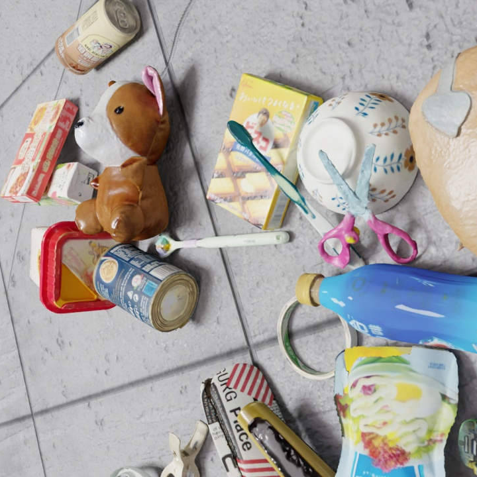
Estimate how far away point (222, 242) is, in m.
0.67
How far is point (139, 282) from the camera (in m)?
0.68
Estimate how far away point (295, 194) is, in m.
0.57
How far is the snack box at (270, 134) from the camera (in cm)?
62.0
